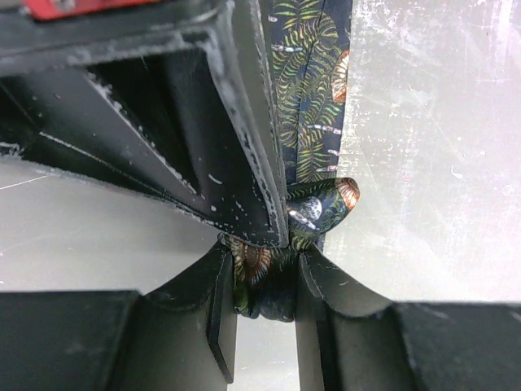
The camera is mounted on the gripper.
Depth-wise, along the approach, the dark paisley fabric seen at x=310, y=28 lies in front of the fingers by 2 inches.
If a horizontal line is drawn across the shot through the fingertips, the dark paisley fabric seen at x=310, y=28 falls above it.
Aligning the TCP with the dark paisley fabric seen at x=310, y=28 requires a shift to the right.
